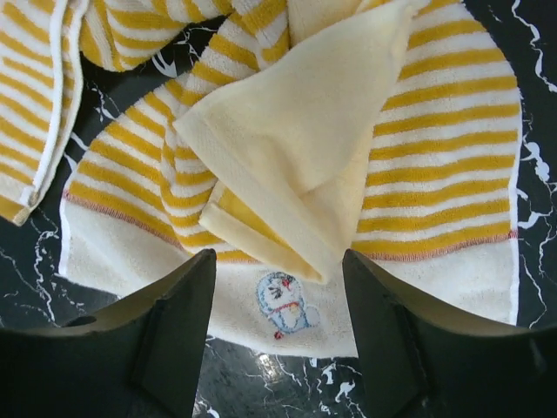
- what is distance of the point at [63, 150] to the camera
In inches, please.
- 9.6 inches.
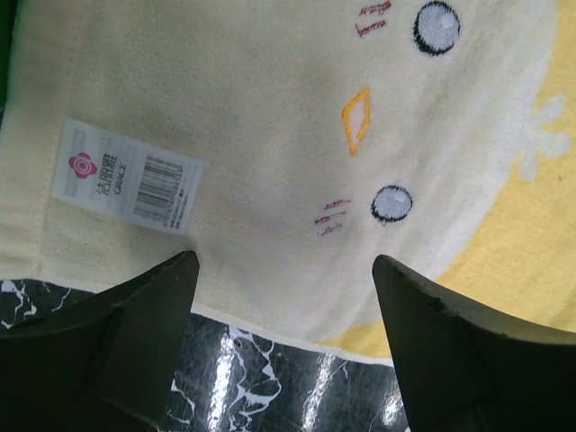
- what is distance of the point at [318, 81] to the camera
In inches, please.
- 5.4 inches.
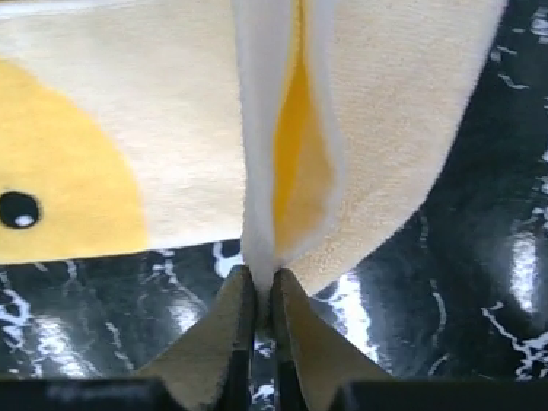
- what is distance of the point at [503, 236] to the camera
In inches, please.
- 11.3 inches.
